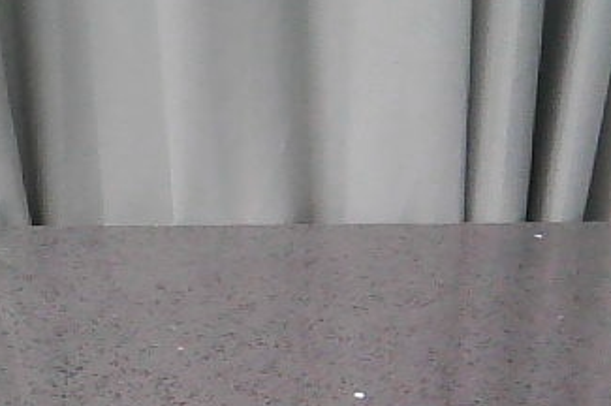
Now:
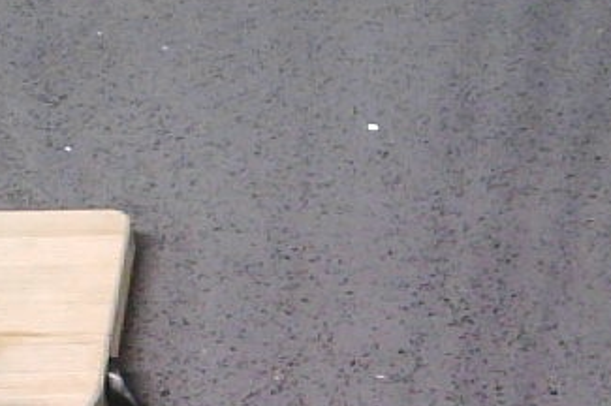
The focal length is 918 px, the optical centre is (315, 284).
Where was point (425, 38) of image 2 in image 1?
[406, 321]
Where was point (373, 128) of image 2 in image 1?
[359, 396]
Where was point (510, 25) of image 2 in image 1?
[480, 311]
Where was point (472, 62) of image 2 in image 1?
[448, 341]
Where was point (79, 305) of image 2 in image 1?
out of view
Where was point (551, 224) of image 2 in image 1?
out of view
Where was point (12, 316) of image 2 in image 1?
out of view
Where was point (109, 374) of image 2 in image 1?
out of view
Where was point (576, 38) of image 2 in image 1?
[539, 322]
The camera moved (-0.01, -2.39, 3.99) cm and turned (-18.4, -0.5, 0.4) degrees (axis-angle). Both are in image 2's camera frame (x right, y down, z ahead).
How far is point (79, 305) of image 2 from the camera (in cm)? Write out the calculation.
In image 1: out of view, so can't triangulate
Depth by eye ≈ 36.0 cm
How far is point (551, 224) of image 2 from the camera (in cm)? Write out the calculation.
In image 1: out of view, so can't triangulate
Depth by eye ≈ 41.8 cm
